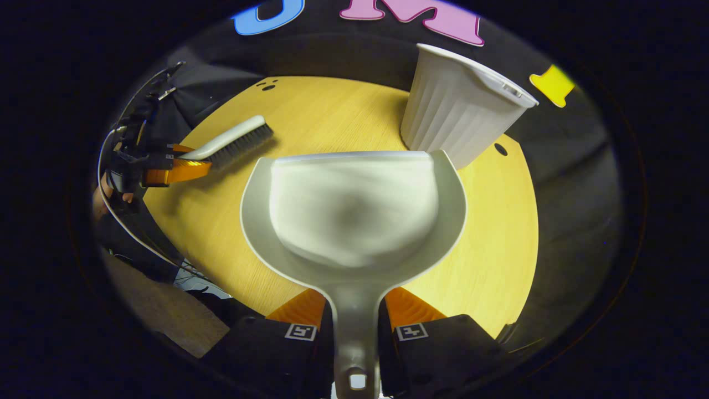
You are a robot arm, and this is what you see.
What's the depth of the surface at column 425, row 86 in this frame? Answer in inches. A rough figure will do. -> 8
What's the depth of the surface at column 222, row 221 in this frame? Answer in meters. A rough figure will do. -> 0.28
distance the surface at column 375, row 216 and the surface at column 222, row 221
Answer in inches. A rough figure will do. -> 12
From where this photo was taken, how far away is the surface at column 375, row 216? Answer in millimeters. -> 168
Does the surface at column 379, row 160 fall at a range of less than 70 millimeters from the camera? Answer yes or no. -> No
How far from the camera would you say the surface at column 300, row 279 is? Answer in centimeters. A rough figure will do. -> 12
